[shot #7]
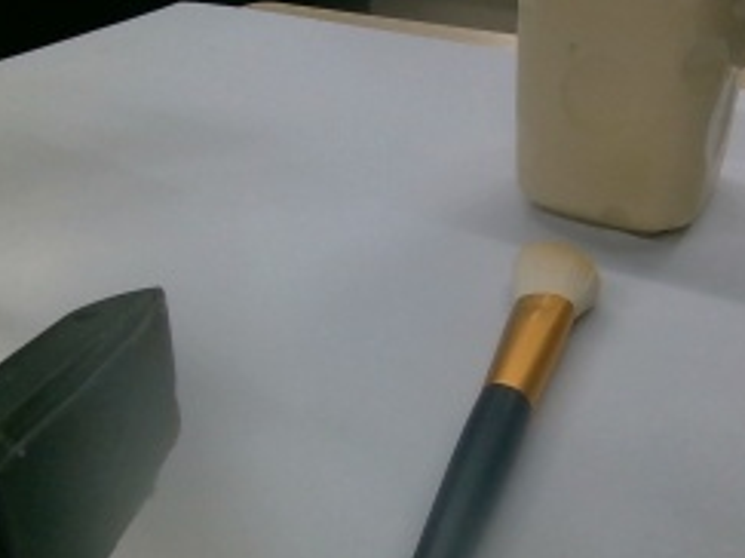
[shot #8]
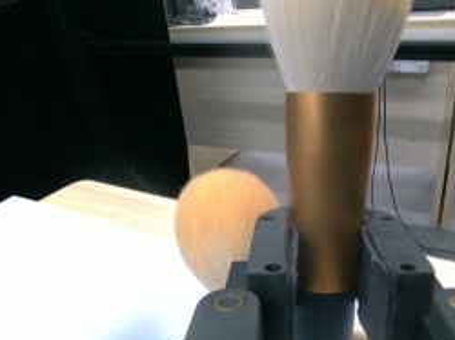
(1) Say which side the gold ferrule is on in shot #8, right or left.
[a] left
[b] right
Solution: [b] right
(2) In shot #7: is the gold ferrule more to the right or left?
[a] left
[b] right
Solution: [b] right
